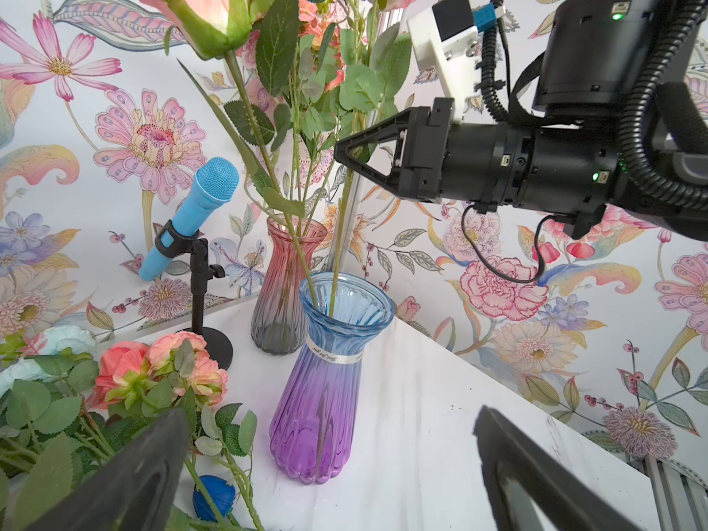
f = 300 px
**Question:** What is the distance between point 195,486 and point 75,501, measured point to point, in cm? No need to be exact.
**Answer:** 31 cm.

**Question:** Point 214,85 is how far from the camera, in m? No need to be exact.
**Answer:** 0.44 m.

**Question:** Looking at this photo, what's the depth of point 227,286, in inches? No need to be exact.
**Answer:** 24 in.

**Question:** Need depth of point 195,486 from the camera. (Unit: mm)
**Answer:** 296 mm.

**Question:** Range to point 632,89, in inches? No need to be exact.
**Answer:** 7 in.

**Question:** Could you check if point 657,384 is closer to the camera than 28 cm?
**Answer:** No.

